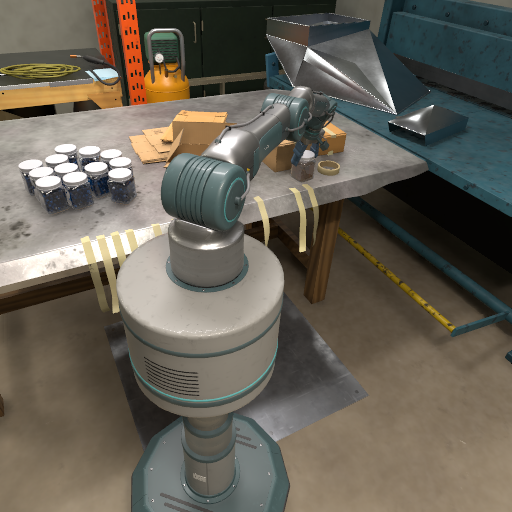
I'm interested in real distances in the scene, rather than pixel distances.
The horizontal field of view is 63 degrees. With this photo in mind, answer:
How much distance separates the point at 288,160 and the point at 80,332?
134.0 cm

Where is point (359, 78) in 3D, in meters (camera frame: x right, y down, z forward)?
(0.636, -1.091, 2.585)

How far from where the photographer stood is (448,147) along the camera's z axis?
204.9 cm

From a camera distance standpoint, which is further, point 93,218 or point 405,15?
point 405,15

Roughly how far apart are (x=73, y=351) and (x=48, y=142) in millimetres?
968

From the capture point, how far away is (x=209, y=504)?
132.3cm

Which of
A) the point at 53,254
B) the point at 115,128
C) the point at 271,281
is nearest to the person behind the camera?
the point at 271,281

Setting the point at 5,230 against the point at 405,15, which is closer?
the point at 5,230

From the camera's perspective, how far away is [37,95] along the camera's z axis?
248.7cm

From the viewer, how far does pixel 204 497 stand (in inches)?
52.35

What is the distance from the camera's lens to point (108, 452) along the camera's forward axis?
5.380 feet

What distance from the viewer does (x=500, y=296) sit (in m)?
2.453

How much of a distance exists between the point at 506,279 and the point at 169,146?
7.058ft

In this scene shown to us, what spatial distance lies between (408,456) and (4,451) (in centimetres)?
158.3

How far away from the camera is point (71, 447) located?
5.411 ft

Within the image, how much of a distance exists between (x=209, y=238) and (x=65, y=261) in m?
0.669

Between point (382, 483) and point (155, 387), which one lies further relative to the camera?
point (382, 483)

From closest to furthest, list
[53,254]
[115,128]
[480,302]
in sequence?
[53,254]
[115,128]
[480,302]

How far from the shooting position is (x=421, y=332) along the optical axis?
220.4 cm

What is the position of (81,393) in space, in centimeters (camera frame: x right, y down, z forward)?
(-76.3, 60.1, 183.8)

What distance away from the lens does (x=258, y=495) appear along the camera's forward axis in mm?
1351

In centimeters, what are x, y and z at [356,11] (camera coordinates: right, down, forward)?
(107.5, -261.6, 449.8)

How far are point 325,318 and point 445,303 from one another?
0.718 meters
